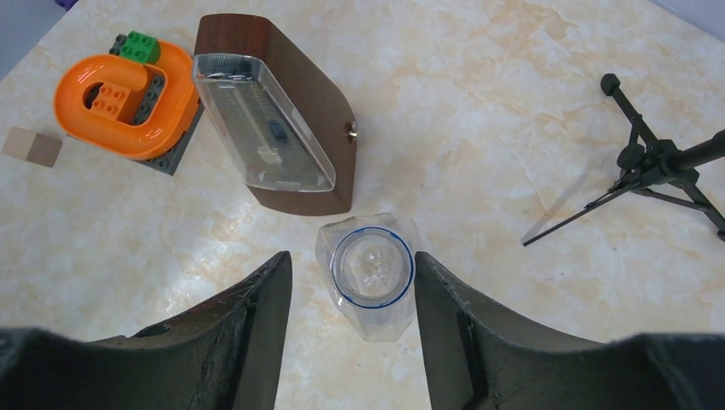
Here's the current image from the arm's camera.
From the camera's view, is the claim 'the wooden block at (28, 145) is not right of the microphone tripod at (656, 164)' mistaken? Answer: no
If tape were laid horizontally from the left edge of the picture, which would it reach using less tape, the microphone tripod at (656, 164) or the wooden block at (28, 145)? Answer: the wooden block
